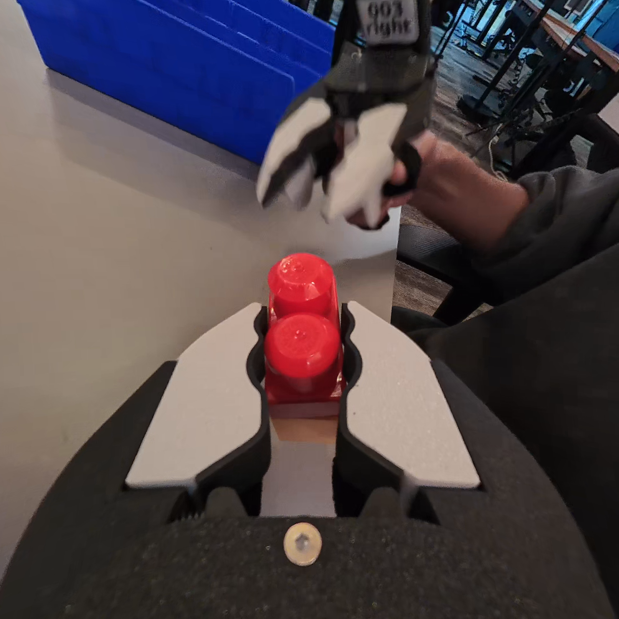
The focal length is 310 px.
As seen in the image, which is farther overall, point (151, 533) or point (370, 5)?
point (370, 5)

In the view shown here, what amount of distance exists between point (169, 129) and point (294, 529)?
429 mm

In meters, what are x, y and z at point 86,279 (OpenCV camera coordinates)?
(-0.168, -0.021, 0.232)

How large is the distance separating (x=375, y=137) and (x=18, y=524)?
28.6 cm

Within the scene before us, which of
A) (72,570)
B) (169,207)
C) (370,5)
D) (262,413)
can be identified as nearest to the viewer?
(72,570)

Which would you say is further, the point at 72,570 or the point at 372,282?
the point at 372,282

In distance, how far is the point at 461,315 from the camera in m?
0.517

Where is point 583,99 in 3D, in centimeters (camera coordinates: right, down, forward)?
(206.9, -157.0, 247.5)

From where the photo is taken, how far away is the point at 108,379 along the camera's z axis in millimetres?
198

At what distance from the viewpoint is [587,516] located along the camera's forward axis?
8.20 inches

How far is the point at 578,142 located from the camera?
300.6 cm

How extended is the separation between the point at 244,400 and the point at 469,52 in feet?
21.490

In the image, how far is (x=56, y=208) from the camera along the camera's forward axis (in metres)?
0.259

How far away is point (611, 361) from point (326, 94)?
0.980 ft

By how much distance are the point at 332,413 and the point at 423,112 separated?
190mm

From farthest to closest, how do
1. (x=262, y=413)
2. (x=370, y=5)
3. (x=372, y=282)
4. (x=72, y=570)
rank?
(x=372, y=282), (x=370, y=5), (x=262, y=413), (x=72, y=570)

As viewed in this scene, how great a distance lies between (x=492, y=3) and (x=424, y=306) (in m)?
6.241

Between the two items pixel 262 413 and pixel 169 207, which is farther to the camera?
pixel 169 207

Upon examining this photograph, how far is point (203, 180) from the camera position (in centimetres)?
33.7

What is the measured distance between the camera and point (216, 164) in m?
0.360

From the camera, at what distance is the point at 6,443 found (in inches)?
6.43

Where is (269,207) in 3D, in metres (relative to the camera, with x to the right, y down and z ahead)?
(-0.044, -0.111, 0.349)

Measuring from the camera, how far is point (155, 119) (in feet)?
1.208
